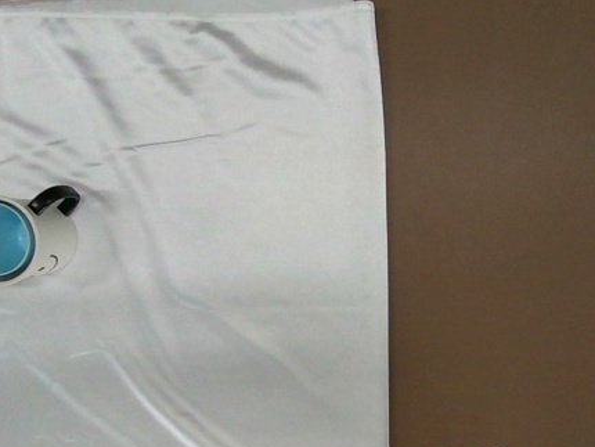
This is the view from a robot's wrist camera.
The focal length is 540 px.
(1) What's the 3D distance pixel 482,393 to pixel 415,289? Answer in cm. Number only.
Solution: 15.0
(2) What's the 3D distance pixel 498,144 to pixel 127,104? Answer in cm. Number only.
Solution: 42.9
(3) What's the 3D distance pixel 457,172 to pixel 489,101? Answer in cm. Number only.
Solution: 8.6
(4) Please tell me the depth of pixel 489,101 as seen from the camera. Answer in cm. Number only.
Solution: 59.6
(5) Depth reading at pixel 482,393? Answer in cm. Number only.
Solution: 60.9
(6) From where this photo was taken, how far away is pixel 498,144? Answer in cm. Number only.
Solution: 59.6
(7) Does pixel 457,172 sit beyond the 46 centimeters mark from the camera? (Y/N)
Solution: Y
